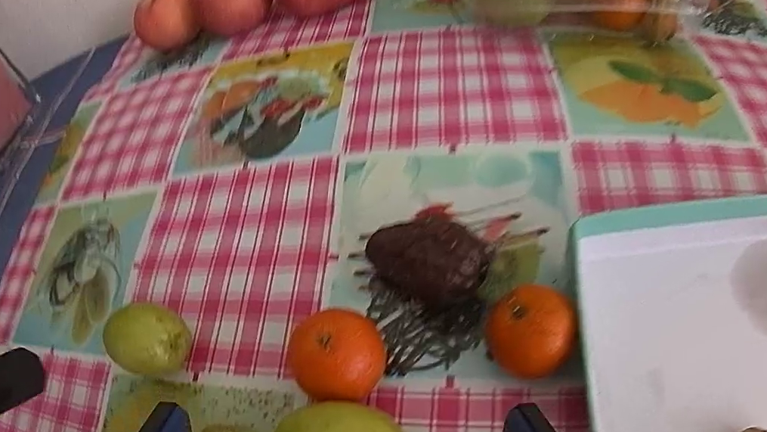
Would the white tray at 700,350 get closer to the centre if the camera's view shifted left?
No.
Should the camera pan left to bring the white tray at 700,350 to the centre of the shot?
No.
